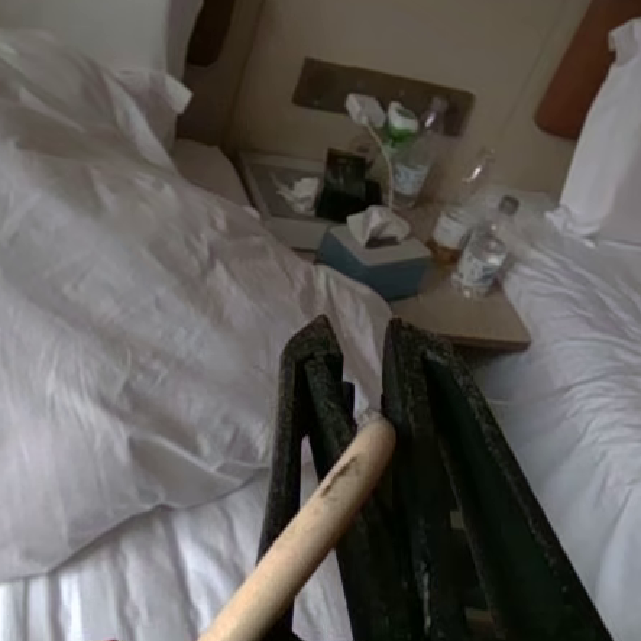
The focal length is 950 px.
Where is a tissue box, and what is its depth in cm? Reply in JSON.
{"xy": [387, 266], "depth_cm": 151.2}
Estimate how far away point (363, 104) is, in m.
1.704
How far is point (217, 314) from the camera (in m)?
0.944
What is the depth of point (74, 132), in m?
1.014
